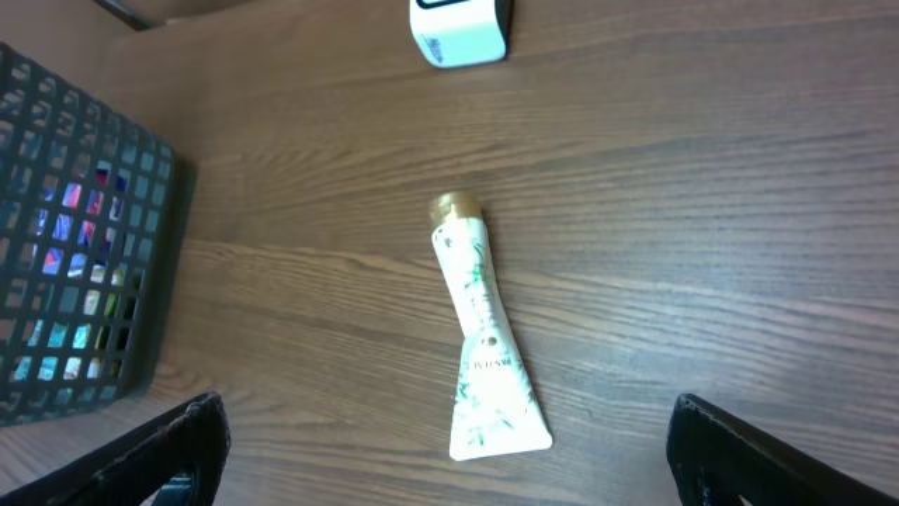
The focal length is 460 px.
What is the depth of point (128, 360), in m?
0.537
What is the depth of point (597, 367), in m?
0.348
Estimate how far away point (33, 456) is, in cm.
64.1
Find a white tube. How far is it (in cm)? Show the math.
Position in the image: (497, 419)
Edges: (465, 192), (501, 453)
Size in pixels = sqrt((501 - 465)^2 + (453 - 192)^2) = 263 px
True size ≈ 21.0 cm
Distance = focal length * true size / size in pixels = 460 * 21.0 / 263 = 36.7 cm
